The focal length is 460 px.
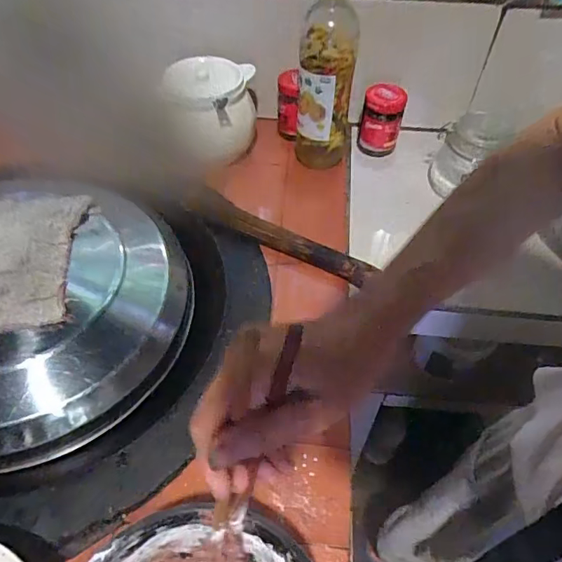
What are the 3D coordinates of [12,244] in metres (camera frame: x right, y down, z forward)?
(-0.310, -0.040, 0.539)

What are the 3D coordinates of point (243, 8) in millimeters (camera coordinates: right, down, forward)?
(-59, -423, 775)

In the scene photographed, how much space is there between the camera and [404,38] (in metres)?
0.787

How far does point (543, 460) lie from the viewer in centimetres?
41.9

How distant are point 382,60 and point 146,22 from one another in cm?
38.8

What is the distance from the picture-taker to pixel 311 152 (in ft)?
2.554

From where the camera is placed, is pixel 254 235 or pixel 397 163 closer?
pixel 254 235

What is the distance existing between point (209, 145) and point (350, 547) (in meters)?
0.626

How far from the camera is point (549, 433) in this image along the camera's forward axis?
0.427 m

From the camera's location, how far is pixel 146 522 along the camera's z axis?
33.0cm

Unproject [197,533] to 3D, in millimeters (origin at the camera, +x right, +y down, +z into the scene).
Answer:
(-67, 203, 350)

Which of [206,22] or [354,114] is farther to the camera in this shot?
[354,114]

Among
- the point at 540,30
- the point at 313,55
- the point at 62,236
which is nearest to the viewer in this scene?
the point at 62,236

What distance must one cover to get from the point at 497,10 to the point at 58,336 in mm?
792

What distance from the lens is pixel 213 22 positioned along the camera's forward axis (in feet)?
2.650

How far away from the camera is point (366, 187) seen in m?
0.857

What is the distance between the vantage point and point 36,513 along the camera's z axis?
43.3cm

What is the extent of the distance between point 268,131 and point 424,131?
0.287 m

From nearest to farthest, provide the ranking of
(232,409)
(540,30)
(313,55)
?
(232,409) < (313,55) < (540,30)

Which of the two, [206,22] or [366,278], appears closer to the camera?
[366,278]

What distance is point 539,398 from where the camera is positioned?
47.0 centimetres

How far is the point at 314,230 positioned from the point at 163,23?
41.5 centimetres

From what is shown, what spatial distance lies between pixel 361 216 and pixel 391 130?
0.547 ft
